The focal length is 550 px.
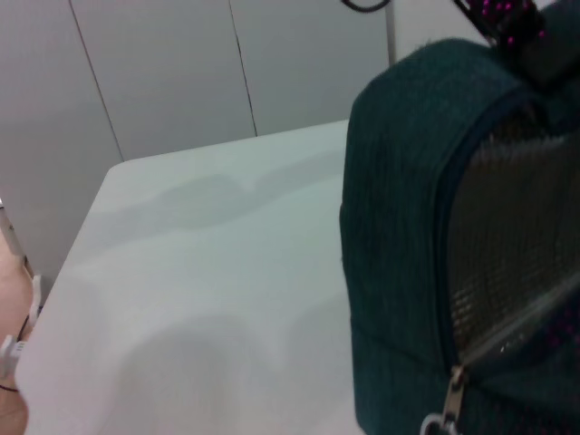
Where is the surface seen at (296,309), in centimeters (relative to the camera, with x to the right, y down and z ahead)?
(0.0, 6.7, 40.3)

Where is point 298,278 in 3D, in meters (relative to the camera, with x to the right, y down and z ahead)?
(0.002, 0.048, 0.438)

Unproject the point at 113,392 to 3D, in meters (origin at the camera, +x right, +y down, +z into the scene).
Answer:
(-0.115, 0.110, 0.350)

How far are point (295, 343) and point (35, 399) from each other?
0.17m

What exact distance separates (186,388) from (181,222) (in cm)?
23.8

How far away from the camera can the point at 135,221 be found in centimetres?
57.1

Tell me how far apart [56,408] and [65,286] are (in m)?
0.15

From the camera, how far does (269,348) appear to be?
36.6cm

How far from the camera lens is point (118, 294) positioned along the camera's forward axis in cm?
45.4

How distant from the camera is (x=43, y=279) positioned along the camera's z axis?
1.79 metres

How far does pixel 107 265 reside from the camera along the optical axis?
0.50 m

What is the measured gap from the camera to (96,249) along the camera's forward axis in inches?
20.89

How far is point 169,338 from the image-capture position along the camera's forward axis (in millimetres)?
392

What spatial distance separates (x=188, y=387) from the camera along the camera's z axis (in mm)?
344

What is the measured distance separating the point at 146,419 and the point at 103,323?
0.397 ft

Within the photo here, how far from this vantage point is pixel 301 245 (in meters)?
0.48

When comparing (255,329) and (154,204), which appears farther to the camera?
(154,204)

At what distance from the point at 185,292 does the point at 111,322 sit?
2.31 inches

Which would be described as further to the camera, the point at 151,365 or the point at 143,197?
the point at 143,197

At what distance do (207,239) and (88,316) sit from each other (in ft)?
0.42
